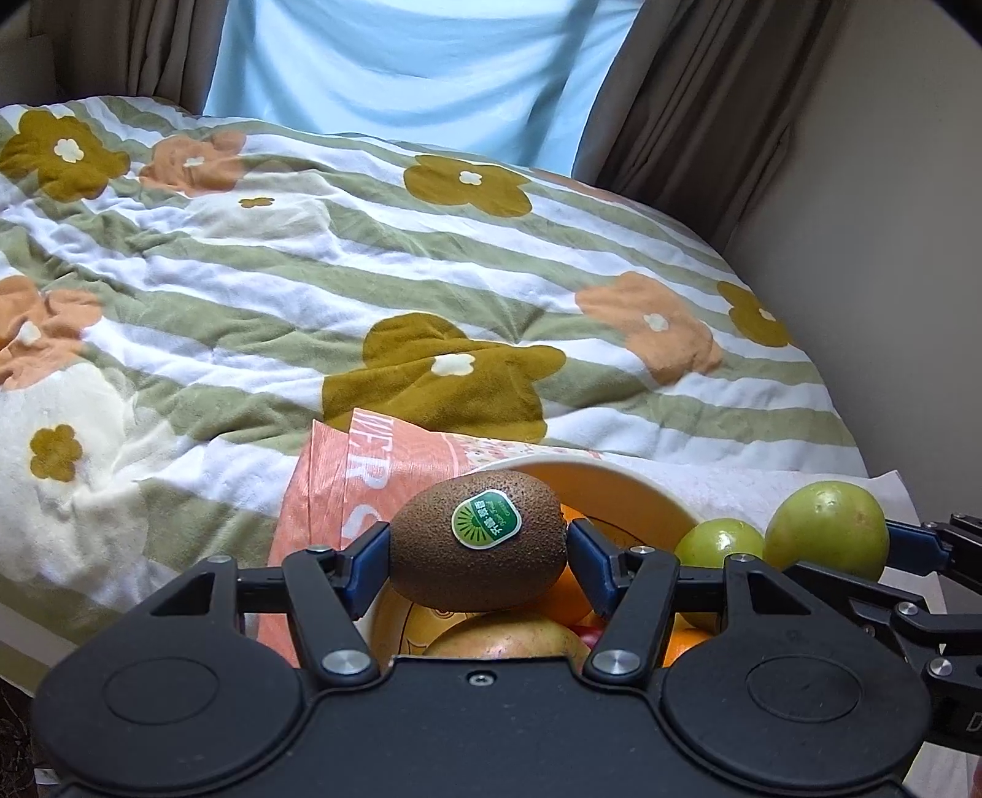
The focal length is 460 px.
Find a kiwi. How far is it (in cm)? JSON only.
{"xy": [479, 541], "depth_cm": 13.2}
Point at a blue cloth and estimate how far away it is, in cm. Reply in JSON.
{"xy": [496, 78], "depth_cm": 102.7}
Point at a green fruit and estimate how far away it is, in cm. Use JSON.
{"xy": [830, 525], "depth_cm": 11.3}
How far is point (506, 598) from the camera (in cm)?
13.4
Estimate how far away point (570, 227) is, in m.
0.845
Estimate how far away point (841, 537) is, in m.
0.110
